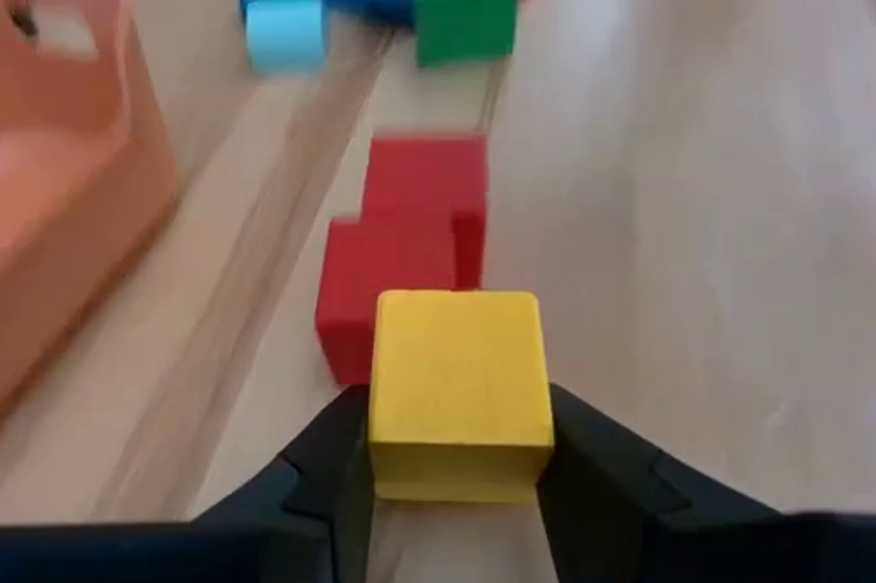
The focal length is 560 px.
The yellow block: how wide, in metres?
0.029
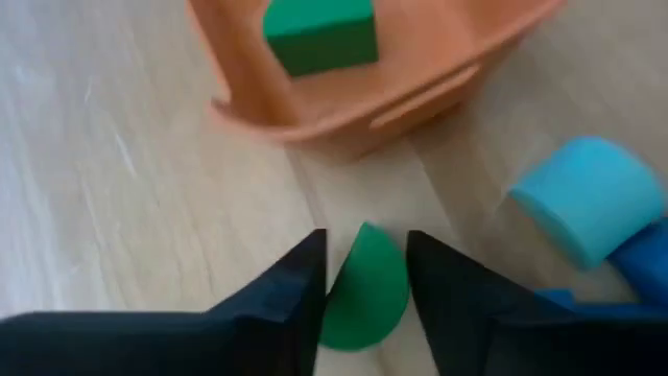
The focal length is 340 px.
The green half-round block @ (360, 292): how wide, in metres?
0.022
